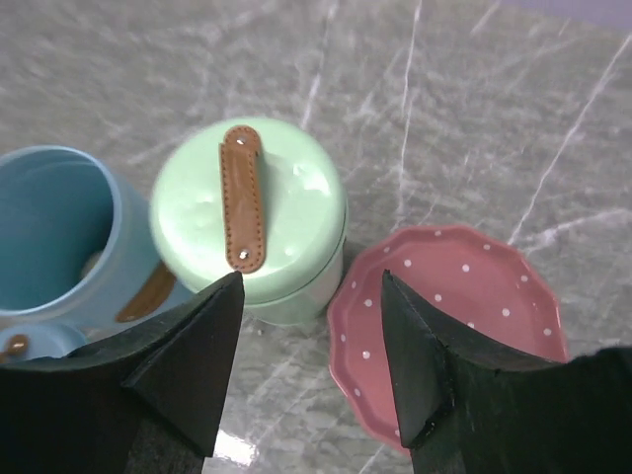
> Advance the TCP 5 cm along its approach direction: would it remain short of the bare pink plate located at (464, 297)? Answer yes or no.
Yes.
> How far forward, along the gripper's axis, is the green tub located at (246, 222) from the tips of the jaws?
4.7 cm.
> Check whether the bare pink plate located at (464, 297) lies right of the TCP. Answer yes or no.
Yes.
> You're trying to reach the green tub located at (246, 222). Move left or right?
Left.
